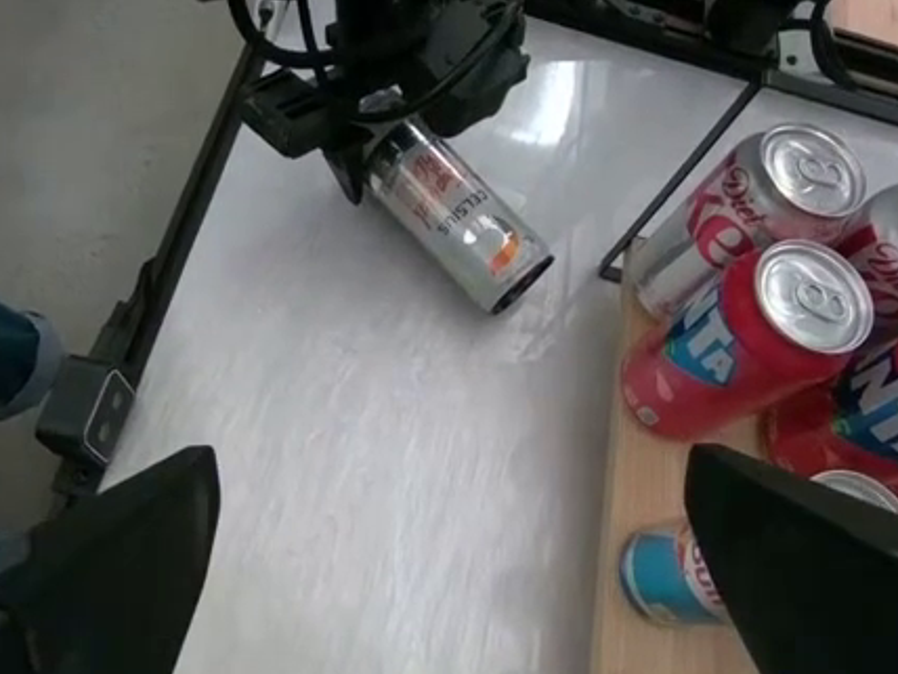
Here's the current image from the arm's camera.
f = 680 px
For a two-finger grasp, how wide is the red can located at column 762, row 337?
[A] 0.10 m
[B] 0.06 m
[B]
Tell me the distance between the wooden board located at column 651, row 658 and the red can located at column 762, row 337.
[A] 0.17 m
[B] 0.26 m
[A]
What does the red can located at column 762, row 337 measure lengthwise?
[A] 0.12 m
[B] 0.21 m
[A]
